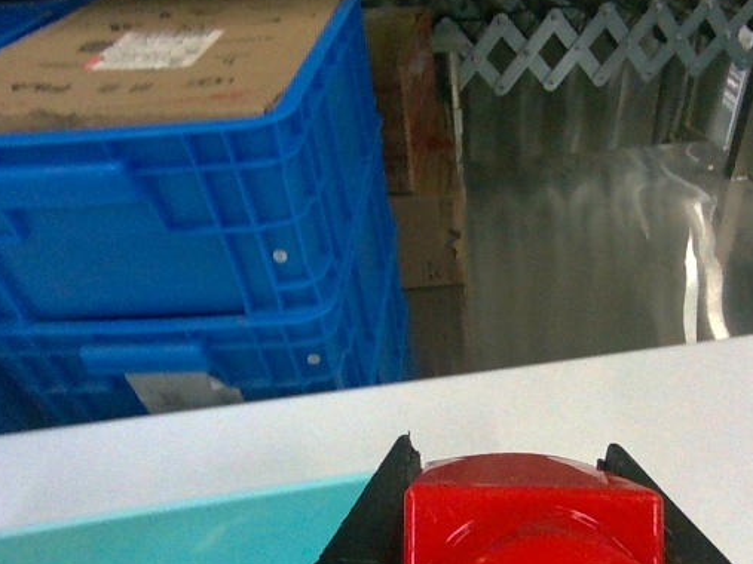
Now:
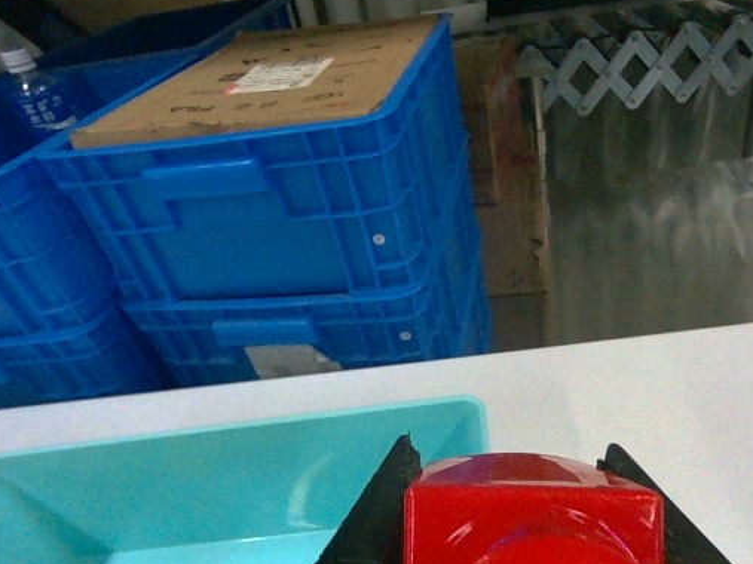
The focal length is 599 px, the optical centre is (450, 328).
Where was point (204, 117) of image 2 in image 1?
[54, 103]
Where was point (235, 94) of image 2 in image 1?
[98, 70]
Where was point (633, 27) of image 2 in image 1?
[552, 4]
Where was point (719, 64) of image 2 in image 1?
[635, 49]
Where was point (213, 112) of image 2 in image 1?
[68, 94]
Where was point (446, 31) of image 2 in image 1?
[356, 6]
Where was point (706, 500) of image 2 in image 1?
hidden
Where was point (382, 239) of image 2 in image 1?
[284, 256]
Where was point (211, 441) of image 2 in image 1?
[66, 538]
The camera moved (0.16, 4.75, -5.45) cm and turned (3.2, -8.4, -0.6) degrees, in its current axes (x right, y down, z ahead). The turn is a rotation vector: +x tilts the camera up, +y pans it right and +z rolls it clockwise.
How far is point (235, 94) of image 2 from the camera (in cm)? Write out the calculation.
Match in image 1: (98, 70)
Lens distortion: small
Without the rotation = (98, 70) rotated by (-3.2, 8.4, 0.6) degrees = (216, 122)
Parallax in y = 122 - 94 = 28 px
Pixels from centre = 122 - 328 = -206 px
Depth = (focal length × move down - pixels from centre × move ahead) / parallax = (599 × 4.75 - (-206) × (-5.45)) / 28 = (2845.25 - 1122.7) / 28 = 1722.55 / 28 = 61.5 cm
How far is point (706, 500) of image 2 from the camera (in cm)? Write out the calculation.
Match in image 1: hidden, so can't triangulate
Depth by eye ≈ 39.3 cm
